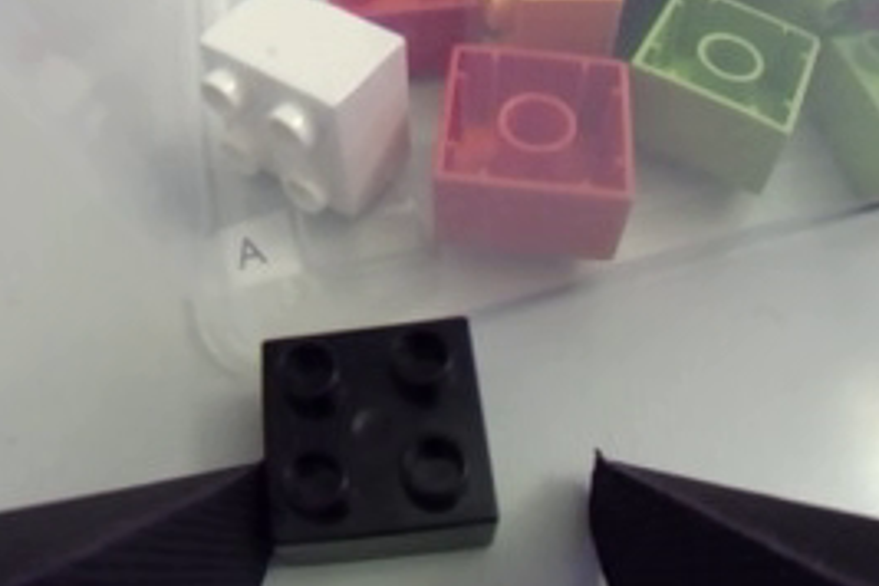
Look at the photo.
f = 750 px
A gripper closing on the black square four-stud duplo brick located at (383, 436) needs an opening of about 31 millimetres.
For the white brick located at (304, 87), the width is 39 millimetres.
The white brick located at (304, 87) lies at a distance from the black square four-stud duplo brick located at (383, 436) of about 55 millimetres.
The distance from the camera to the black square four-stud duplo brick located at (383, 436) is 103 millimetres.
